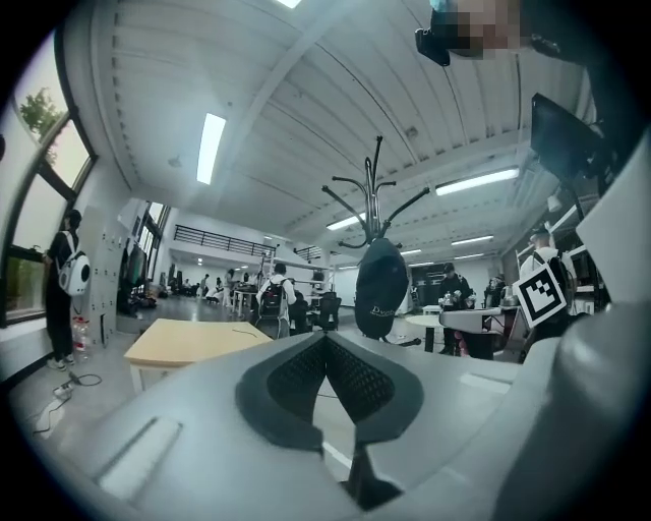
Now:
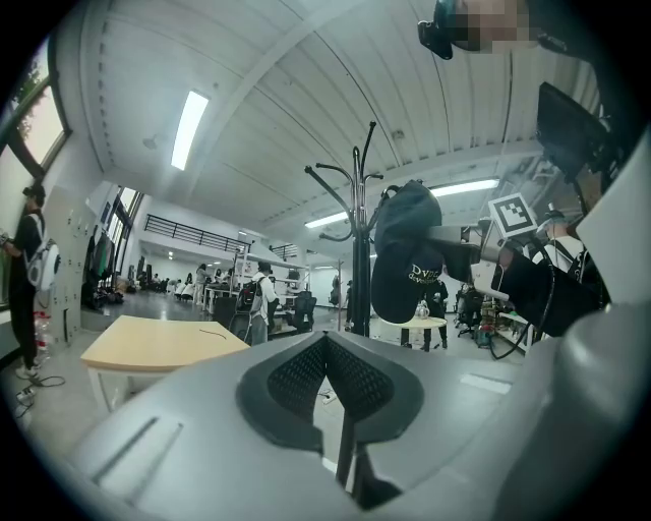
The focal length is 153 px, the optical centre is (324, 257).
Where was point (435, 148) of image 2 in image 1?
[451, 141]
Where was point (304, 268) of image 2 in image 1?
[328, 269]
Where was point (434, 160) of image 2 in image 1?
[451, 153]
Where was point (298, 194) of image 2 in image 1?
[318, 199]
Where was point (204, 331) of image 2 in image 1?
[237, 330]
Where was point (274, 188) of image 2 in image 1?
[295, 194]
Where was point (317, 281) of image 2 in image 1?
[342, 281]
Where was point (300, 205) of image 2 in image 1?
[321, 208]
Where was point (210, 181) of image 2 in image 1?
[234, 192]
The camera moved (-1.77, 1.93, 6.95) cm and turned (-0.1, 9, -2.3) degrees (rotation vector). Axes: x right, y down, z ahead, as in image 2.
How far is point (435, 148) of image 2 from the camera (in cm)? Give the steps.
Same point in image 1: (451, 141)
Lens distortion: too large to triangulate
Estimated depth ≈ 140.6 cm
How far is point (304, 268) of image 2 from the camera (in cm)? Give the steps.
Same point in image 1: (328, 269)
Lens distortion: small
With the camera's turn undone = (328, 269) rotated by (0.1, -9, 2.3) degrees = (303, 268)
Shift in x = 303 − 304 = -1 px, too small to triangulate
Estimated depth ≈ 418.4 cm
